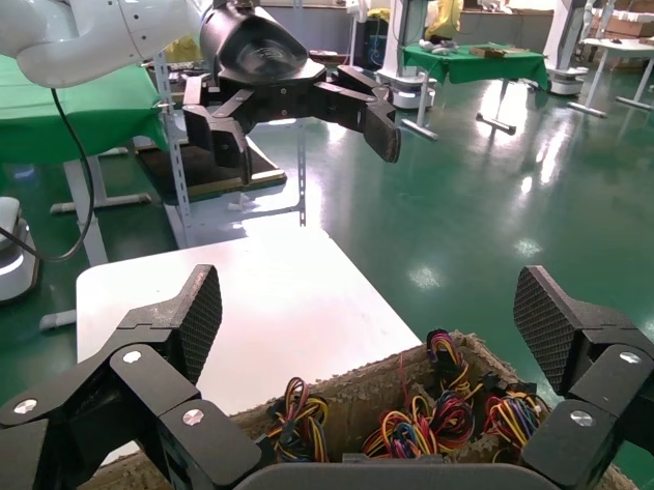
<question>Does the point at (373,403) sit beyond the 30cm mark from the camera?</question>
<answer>Yes.</answer>
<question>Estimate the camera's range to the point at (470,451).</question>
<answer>38.4cm.</answer>
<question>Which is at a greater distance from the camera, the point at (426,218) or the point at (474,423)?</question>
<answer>The point at (426,218).</answer>
